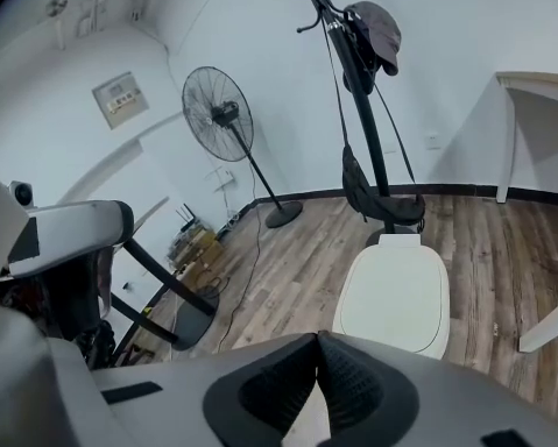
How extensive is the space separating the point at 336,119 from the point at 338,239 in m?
0.866

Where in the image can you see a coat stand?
(367,122)

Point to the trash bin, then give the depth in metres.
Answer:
[397, 289], 0.294 metres

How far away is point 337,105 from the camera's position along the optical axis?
3.548ft

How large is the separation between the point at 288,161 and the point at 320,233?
0.823 m

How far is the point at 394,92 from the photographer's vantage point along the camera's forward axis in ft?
2.614

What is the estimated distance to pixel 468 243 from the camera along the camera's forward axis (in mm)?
586

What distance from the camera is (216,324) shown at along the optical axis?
1.090m

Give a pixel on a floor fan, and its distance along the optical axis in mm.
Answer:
(224, 120), 1375 mm

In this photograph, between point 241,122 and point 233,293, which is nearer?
point 233,293

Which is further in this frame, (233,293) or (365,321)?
(233,293)

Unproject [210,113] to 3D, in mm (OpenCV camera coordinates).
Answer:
(-578, -894, 1345)

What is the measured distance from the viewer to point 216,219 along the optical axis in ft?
7.326

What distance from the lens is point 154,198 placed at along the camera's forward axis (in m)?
1.852

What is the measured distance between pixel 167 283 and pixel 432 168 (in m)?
1.894

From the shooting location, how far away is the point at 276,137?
1600 mm

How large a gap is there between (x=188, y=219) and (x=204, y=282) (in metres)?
0.771

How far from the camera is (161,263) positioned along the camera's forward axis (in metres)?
1.831

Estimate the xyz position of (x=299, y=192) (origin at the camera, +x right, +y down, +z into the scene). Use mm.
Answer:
(218, -332, 1884)

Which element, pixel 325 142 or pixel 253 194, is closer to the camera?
pixel 325 142
